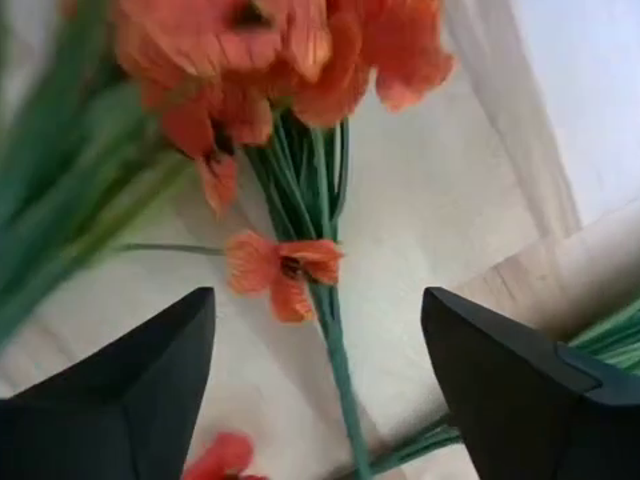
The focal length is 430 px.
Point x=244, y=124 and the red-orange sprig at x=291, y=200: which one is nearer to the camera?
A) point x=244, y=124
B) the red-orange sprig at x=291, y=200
A)
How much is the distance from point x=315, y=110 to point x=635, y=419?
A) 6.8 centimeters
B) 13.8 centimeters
A)
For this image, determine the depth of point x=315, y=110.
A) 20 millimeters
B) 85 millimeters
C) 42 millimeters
B)
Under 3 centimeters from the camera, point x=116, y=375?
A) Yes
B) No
B)
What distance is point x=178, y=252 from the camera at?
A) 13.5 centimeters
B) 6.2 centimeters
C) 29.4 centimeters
A)
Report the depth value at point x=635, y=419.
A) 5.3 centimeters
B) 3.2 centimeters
A)
